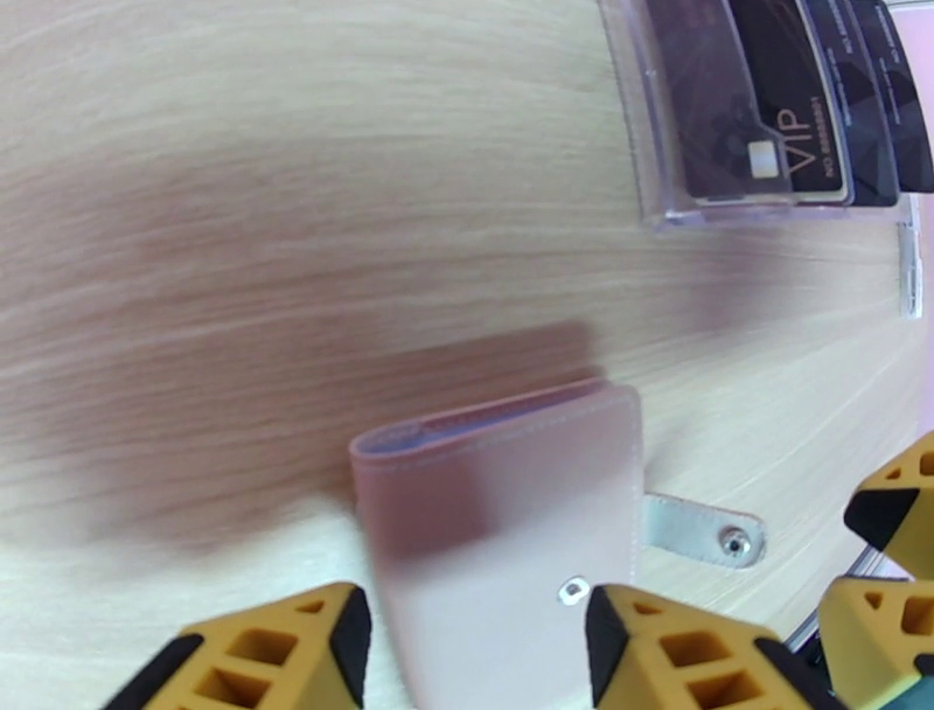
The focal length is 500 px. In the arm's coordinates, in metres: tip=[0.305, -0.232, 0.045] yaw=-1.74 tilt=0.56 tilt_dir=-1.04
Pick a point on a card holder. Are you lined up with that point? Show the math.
Card holder: pixel (503, 506)
Going straight down, the gripper lands at: (448, 568)
Offset right in the picture ~ 0.013 m
Offset up in the picture ~ 0.013 m
Picture right, in the arm's axes = (cos(yaw), sin(yaw)) = (cos(-1.74), sin(-1.74)) = (-0.168, -0.986)
Picture up, in the arm's axes = (-sin(yaw), cos(yaw)) = (0.986, -0.168)
Move = offset right * picture right + offset up * picture up = 0.013 * (-0.168, -0.986) + 0.013 * (0.986, -0.168) = (0.011, -0.015) m
Target = tip + move = (0.305, -0.232) + (0.011, -0.015) = (0.316, -0.247) m
Distance to move = sqrt(0.011**2 + (-0.015)**2) = 0.019 m
Lined up (within 0.02 m)? 0.019 < 0.02, so yes
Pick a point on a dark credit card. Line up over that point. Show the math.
Dark credit card: pixel (786, 70)
Going straight down, the gripper lands at: (448, 568)
Offset right in the picture ~ 0.093 m
Offset up in the picture ~ 0.134 m
Picture right, in the arm's axes = (cos(yaw), sin(yaw)) = (cos(-1.74), sin(-1.74)) = (-0.168, -0.986)
Picture up, in the arm's axes = (-sin(yaw), cos(yaw)) = (0.986, -0.168)
Move = offset right * picture right + offset up * picture up = 0.093 * (-0.168, -0.986) + 0.134 * (0.986, -0.168) = (0.117, -0.114) m
Target = tip + move = (0.305, -0.232) + (0.117, -0.114) = (0.422, -0.346) m
Distance to move = sqrt(0.117**2 + (-0.114)**2) = 0.163 m
Already lined up (within 0.02 m)? 0.163 >= 0.02, so no
